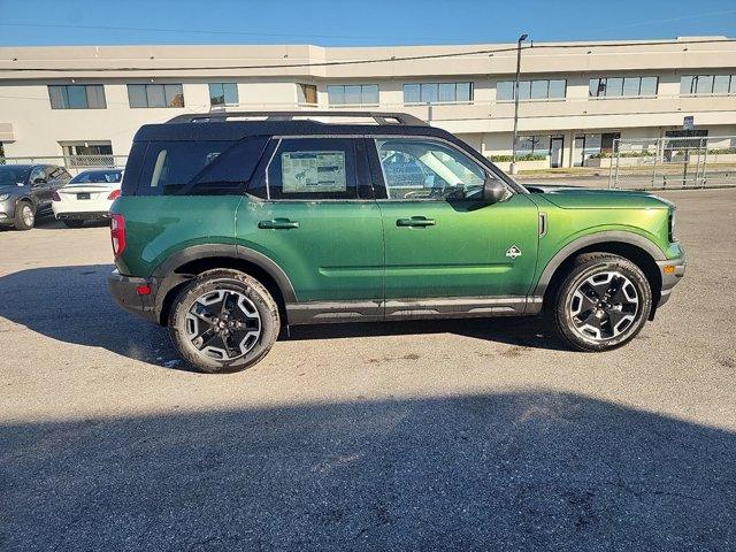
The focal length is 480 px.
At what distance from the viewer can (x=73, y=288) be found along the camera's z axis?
649cm

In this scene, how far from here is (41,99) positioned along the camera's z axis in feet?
110

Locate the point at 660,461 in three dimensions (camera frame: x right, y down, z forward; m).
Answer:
(1.60, 1.02, 2.63)

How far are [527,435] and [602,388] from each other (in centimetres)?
94

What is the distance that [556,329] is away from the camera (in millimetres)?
4145

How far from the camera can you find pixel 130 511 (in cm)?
235

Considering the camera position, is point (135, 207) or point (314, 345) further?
point (314, 345)

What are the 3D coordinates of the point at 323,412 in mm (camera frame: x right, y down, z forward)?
(-298, 917, 3236)

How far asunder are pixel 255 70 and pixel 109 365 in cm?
3438

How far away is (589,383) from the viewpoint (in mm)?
3553

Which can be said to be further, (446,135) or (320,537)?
(446,135)

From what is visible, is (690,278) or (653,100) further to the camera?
(653,100)

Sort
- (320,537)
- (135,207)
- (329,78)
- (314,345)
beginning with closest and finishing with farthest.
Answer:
(320,537) → (135,207) → (314,345) → (329,78)

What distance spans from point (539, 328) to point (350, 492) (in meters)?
2.99

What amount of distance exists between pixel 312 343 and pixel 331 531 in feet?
7.74

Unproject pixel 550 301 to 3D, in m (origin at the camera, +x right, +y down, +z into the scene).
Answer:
(1.58, 0.22, 4.18)

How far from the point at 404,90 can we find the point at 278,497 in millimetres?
39026

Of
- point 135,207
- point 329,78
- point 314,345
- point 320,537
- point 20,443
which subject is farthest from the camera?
point 329,78

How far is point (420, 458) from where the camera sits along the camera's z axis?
272cm

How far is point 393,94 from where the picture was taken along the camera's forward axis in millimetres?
37812

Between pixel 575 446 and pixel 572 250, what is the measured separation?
1773 millimetres

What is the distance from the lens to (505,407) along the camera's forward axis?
3.24 metres

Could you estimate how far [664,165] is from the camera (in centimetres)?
2183
